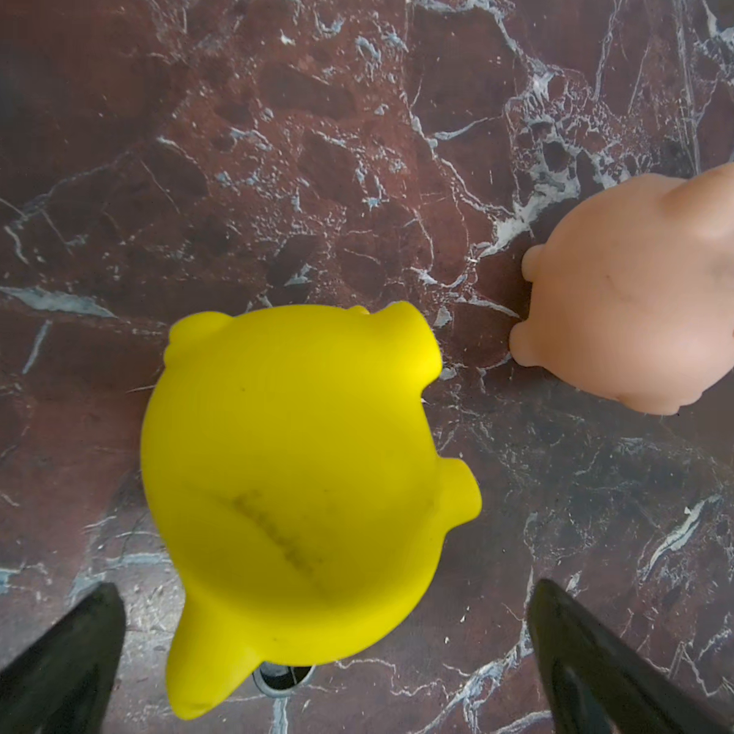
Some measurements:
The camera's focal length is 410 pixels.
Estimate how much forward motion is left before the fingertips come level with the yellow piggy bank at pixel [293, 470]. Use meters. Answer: ~0.025 meters.
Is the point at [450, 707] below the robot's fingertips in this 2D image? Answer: Yes.
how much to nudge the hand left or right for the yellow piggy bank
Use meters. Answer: 0.008 meters to the left.
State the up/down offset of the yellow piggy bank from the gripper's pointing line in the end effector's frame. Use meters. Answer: 0.014 meters up.
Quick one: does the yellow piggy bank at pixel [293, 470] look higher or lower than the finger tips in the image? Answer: Higher.
